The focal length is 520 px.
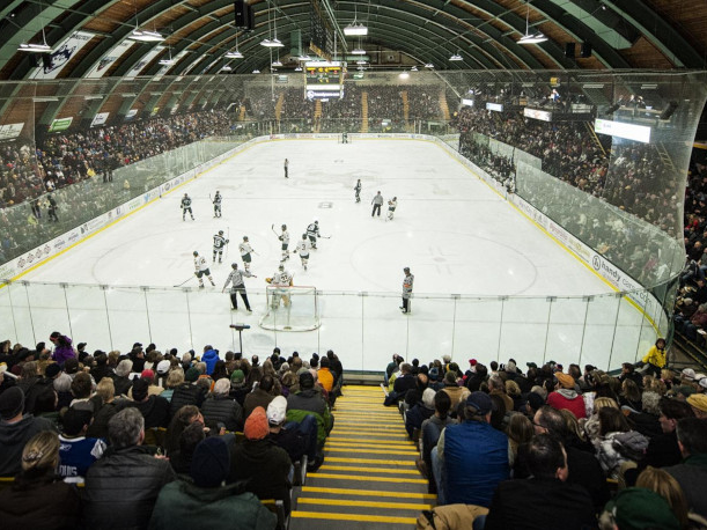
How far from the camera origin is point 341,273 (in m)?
15.2

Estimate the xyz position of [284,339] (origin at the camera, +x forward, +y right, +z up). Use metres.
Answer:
(10.80, -1.46, -1.56)

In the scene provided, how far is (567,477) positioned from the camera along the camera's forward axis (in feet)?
10.8

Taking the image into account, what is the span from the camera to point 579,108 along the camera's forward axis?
2131cm

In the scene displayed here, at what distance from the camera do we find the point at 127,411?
9.74 ft

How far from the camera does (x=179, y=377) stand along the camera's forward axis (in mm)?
5282

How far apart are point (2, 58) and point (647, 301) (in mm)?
22481

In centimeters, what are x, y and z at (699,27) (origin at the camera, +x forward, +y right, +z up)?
(1623, 1015, 701)

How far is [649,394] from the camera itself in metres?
4.78

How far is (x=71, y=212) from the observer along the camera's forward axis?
17.1 metres

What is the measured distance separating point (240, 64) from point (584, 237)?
147ft

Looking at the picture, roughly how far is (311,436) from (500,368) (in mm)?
4950

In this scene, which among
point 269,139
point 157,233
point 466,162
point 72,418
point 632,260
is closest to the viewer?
point 72,418

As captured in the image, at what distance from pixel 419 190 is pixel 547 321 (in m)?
17.8

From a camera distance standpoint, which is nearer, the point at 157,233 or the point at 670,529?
the point at 670,529

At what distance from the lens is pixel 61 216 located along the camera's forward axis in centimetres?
1657

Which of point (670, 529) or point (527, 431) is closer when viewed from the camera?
point (670, 529)

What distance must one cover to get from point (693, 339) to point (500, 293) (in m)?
4.26

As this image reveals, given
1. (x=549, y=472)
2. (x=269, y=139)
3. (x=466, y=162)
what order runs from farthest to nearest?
(x=269, y=139) → (x=466, y=162) → (x=549, y=472)

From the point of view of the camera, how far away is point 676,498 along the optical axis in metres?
2.42

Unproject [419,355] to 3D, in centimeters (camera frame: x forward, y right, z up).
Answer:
(1056, 130, -182)

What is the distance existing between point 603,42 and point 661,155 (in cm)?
1108

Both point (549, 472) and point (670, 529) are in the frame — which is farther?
point (549, 472)
